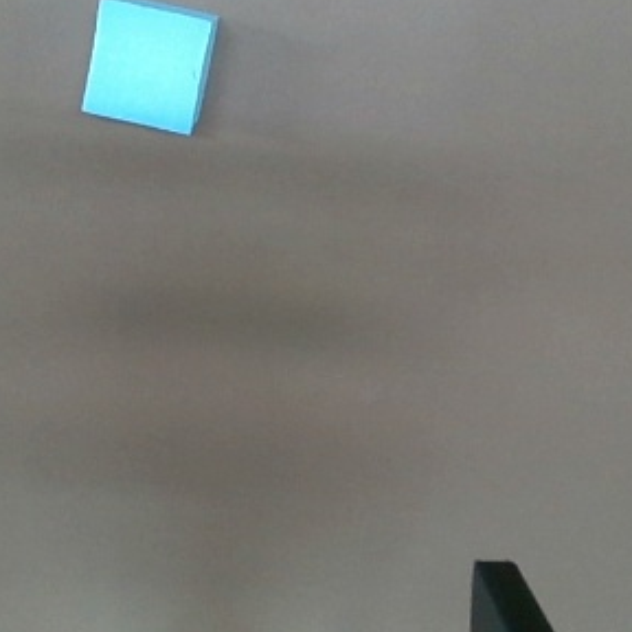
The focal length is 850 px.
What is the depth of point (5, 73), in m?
0.505
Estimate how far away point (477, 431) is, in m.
0.590
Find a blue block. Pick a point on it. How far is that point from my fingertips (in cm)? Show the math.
Where the fingertips would meet: pixel (225, 576), depth ≈ 16.4 cm
Blue block: pixel (152, 49), depth ≈ 45.1 cm
Ahead = object depth - fingertip depth = 45.1 - 16.4 = 28.7 cm
Right of the fingertips ≈ -5.7 cm
Down from the fingertips ≈ -17.1 cm
Total distance = √(ahead² + right² + down²) = √(28.7² + (-5.7)² + (-17.1)²) = 33.9 cm
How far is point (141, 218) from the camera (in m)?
0.536
